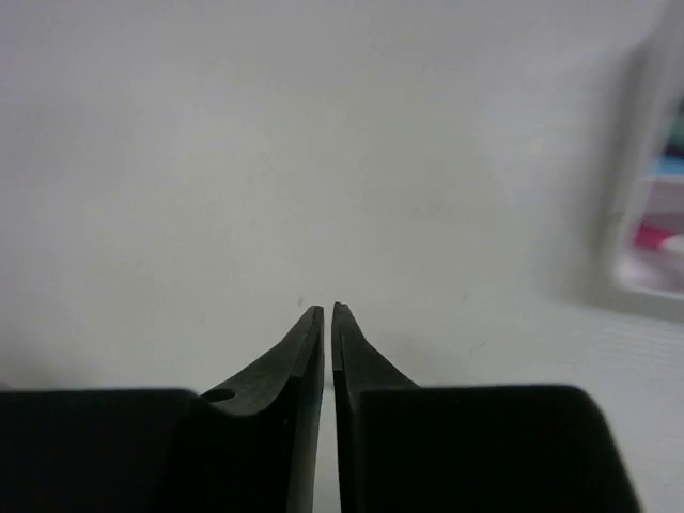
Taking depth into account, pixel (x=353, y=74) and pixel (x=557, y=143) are 0.15 m apart.
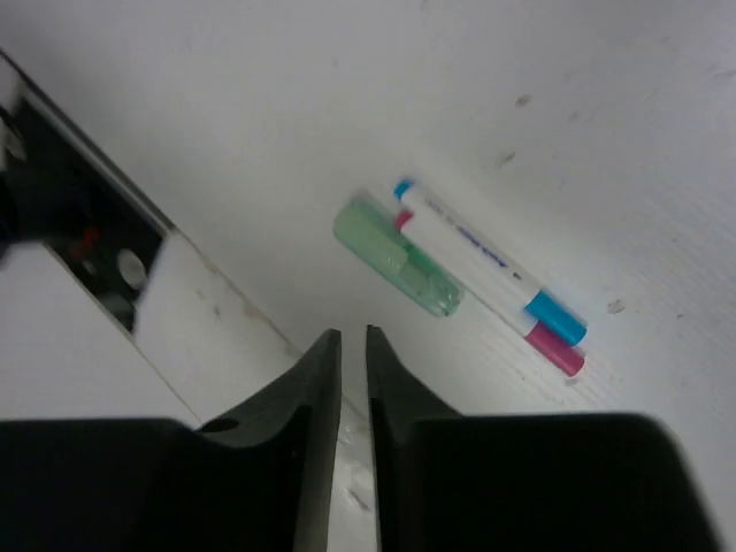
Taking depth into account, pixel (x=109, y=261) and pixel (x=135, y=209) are 0.06 m apart.
